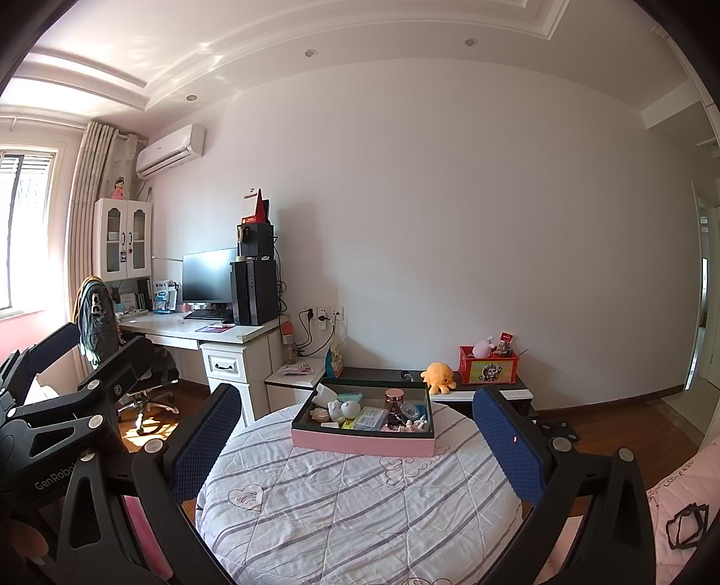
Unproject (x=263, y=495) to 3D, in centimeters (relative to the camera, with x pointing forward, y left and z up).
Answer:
(36.4, 15.2, -30.8)

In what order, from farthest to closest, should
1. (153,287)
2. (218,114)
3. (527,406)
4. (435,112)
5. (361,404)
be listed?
1. (153,287)
2. (218,114)
3. (435,112)
4. (527,406)
5. (361,404)

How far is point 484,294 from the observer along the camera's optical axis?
1.554 m

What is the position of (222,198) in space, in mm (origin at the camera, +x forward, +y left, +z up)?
(1813, 1003, 833)

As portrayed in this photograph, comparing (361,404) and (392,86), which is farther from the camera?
(392,86)

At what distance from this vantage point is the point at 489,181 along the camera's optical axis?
4.750 ft

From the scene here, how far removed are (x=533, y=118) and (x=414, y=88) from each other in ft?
2.863

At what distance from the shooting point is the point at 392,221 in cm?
160.7

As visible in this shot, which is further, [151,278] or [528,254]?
[151,278]

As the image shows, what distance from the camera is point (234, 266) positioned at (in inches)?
56.97

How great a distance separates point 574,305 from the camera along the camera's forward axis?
4.673 ft

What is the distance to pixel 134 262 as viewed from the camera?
6.121 ft

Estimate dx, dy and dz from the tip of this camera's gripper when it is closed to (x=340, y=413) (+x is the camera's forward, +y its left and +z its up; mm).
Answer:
(459, 34, -197)

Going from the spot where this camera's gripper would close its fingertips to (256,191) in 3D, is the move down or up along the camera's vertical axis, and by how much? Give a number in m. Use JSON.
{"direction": "up", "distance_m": 0.734}

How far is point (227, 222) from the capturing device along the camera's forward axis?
182.6 cm

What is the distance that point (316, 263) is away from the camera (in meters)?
1.733

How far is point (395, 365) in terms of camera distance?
1727 millimetres

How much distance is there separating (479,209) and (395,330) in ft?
2.997

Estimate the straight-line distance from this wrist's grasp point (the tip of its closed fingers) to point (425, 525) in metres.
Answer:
0.343

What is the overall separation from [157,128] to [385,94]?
2277 millimetres

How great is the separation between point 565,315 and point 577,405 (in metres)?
0.750

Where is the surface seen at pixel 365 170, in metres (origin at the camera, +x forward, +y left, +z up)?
(1.592, -0.066, 0.866)

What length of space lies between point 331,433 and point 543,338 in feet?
5.331

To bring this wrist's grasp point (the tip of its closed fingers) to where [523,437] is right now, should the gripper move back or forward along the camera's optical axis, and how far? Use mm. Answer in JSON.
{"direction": "back", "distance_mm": 54}

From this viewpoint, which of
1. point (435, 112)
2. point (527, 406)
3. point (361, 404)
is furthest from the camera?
point (435, 112)

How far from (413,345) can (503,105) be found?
179.1cm

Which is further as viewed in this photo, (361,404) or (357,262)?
(357,262)
